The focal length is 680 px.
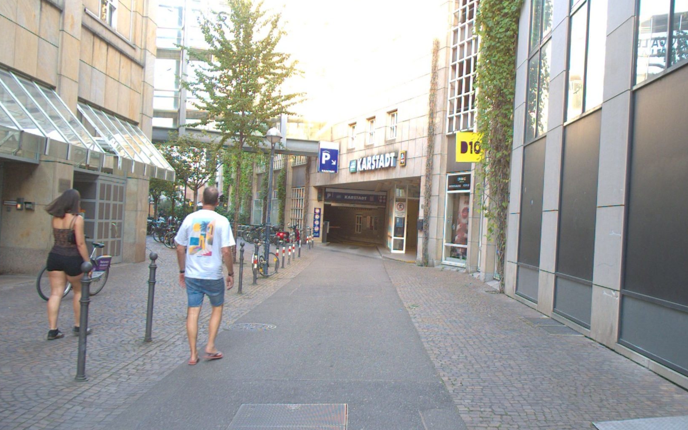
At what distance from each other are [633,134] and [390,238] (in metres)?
27.5

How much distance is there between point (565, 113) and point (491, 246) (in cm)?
795

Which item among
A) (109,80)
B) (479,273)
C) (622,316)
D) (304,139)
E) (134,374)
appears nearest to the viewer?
(134,374)

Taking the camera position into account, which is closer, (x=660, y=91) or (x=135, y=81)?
(x=660, y=91)

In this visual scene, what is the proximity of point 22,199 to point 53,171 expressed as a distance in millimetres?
884

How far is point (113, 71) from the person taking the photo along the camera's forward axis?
17.8m

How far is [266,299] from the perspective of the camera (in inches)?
549

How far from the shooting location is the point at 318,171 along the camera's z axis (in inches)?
1366

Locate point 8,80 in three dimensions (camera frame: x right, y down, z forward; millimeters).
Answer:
(-6261, -2399, 12989)

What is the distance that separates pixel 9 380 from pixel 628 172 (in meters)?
7.15

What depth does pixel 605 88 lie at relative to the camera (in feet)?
30.7

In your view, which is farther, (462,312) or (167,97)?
(167,97)

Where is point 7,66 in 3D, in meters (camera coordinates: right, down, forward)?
(-6.16, -2.59, 12.75)

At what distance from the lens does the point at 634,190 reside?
8150 millimetres

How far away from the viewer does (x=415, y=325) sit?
404 inches

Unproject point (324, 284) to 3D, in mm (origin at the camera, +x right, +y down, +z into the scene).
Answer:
(-488, 1660, 17116)

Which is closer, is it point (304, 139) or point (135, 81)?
point (135, 81)

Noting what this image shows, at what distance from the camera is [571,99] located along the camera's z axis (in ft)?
37.0

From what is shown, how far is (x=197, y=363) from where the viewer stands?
738 cm

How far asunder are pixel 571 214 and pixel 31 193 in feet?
36.2

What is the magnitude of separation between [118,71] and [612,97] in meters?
13.3

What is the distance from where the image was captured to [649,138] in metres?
7.72

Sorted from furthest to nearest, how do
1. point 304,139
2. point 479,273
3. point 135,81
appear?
point 304,139
point 479,273
point 135,81
